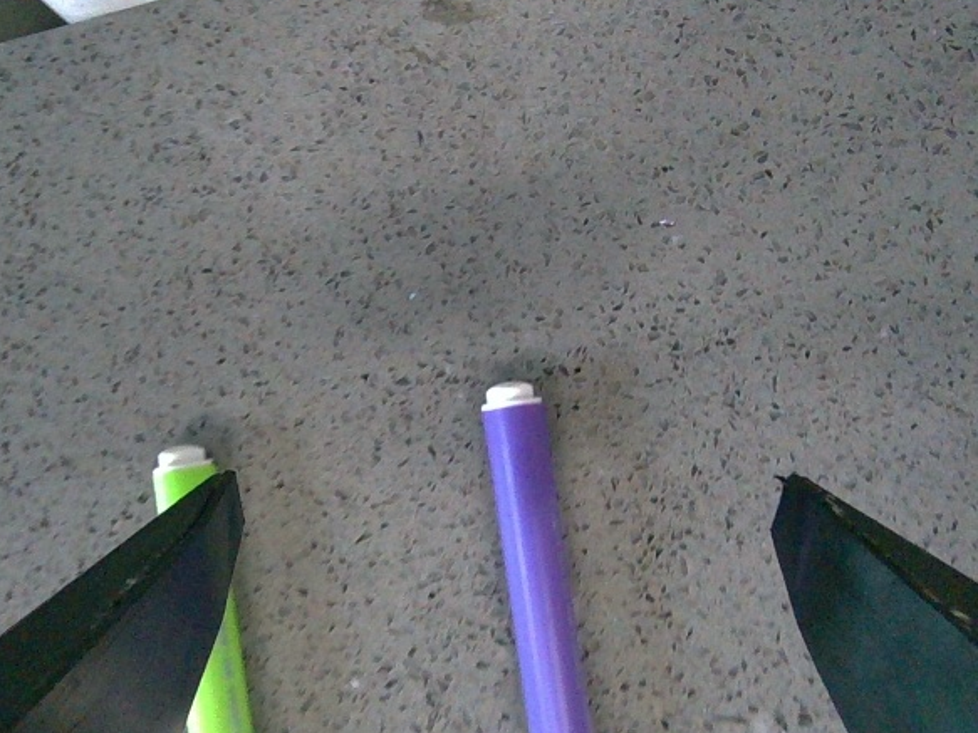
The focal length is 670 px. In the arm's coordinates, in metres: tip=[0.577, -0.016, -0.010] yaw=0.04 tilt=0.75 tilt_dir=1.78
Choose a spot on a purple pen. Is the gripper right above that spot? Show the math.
Purple pen: at (534, 569)
Spot straight below the gripper: (511, 504)
Error right in the image ≈ 0.005 m
Error up in the image ≈ -0.015 m
Image right, in the arm's axes = (cos(yaw), sin(yaw)) = (cos(0.04), sin(0.04)) = (0.999, 0.040)
Image up, in the arm's axes = (-sin(yaw), cos(yaw)) = (-0.040, 0.999)
Move = error right × image right + error up × image up = 0.005 × (0.999, 0.040) + (-0.015) × (-0.040, 0.999) = (0.006, -0.015) m
New position = tip + move = (0.577, -0.016) + (0.006, -0.015) = (0.583, -0.031) m
Length of the move = √(0.006² + (-0.015)²) = 0.016 m
Lined up (within 0.02 m)? 0.016 < 0.02, so yes
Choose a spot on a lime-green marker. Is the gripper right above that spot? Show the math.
Lime-green marker: at (232, 703)
Spot straight below the gripper: (511, 504)
Error right in the image ≈ -0.068 m
Error up in the image ≈ -0.050 m
Image right, in the arm's axes = (cos(yaw), sin(yaw)) = (cos(0.04), sin(0.04)) = (0.999, 0.040)
Image up, in the arm's axes = (-sin(yaw), cos(yaw)) = (-0.040, 0.999)
Move = error right × image right + error up × image up = -0.068 × (0.999, 0.040) + (-0.050) × (-0.040, 0.999) = (-0.066, -0.053) m
New position = tip + move = (0.577, -0.016) + (-0.066, -0.053) = (0.511, -0.069) m
Length of the move = √((-0.066)² + (-0.053)²) = 0.085 m
Lined up (within 0.02 m)? 0.085 ≥ 0.02, so no
